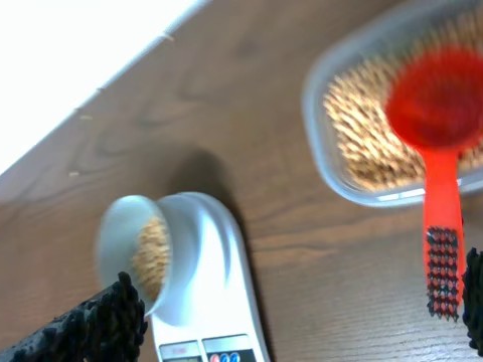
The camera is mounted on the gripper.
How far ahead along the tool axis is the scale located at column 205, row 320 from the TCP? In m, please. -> 0.177 m in the pointing direction.
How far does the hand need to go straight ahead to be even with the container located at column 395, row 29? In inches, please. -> Approximately 6.8 in.
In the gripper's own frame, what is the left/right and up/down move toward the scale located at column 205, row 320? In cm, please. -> To line the gripper up with the scale located at column 205, row 320 in its own frame, it should move 9.1 cm to the left and 20.6 cm down.
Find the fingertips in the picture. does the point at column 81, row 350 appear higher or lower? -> The point at column 81, row 350 is lower in the picture.
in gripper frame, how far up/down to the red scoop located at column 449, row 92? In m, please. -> In the gripper's frame, the vertical correction needed to align with the red scoop located at column 449, row 92 is 0.037 m up.
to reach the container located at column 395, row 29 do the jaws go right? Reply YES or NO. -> YES.
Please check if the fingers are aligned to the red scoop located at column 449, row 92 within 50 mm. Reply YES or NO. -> NO.
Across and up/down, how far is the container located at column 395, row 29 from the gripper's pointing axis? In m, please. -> The sideways and vertical offset from the gripper's axis to the container located at column 395, row 29 is 0.070 m to the right and 0.072 m up.
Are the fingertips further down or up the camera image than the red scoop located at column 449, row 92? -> In the camera image, the fingertips appear further down.
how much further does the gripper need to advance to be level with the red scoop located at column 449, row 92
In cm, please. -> 13.4 cm or so.
